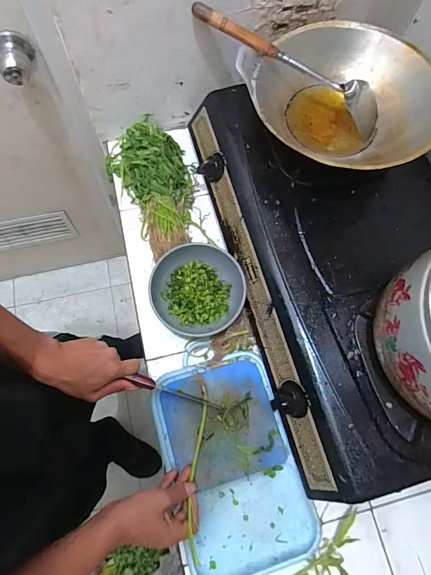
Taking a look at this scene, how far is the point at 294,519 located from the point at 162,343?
0.338 metres

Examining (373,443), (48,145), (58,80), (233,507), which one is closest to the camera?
(373,443)

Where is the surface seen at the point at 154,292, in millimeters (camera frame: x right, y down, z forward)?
(-106, 6, 617)

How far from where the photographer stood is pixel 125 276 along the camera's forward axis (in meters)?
1.461

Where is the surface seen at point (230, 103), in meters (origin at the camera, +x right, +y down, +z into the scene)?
(0.028, -0.342, 0.650)

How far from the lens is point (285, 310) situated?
55.5cm

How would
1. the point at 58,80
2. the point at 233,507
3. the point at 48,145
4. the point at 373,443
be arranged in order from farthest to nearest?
the point at 48,145 → the point at 58,80 → the point at 233,507 → the point at 373,443

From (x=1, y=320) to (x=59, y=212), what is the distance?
0.749 meters

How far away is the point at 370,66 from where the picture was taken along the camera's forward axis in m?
0.608

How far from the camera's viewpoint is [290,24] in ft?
1.968

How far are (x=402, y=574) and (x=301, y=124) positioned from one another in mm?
711

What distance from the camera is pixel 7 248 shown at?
1193 millimetres

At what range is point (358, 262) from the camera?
0.570m

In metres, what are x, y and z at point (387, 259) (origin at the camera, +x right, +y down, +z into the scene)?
(0.270, -0.046, 0.574)

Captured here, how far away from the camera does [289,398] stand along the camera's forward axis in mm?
534

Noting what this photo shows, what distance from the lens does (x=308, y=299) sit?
0.550 m

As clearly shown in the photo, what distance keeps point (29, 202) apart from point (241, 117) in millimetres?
704

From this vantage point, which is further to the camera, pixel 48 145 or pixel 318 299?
pixel 48 145

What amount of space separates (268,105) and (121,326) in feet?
3.397

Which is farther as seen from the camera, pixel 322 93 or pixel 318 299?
pixel 322 93

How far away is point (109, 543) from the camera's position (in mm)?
437

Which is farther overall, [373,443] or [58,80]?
[58,80]

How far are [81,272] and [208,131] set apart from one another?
0.974 m
